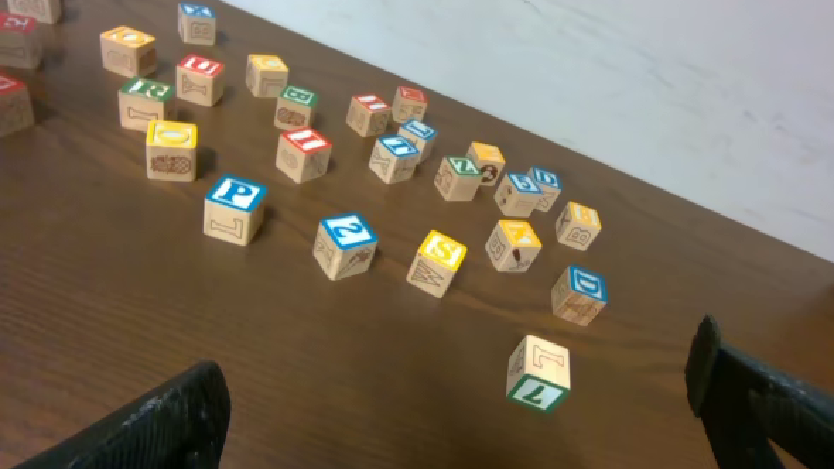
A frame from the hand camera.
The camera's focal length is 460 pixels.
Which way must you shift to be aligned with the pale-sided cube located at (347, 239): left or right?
Looks like left.
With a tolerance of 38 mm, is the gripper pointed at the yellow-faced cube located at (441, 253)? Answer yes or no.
no
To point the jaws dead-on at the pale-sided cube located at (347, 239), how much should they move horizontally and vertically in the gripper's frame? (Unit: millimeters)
Go 66 mm left and 60 mm down.
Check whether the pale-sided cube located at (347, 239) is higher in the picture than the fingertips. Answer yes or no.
Yes.
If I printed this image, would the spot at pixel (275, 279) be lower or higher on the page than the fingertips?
The spot at pixel (275, 279) is higher in the image.
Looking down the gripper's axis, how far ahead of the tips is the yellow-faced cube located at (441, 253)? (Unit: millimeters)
211 mm ahead.
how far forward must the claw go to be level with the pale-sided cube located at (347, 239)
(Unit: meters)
About 0.194 m.
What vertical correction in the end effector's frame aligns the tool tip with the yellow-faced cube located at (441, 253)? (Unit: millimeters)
The gripper should go 79 mm down.
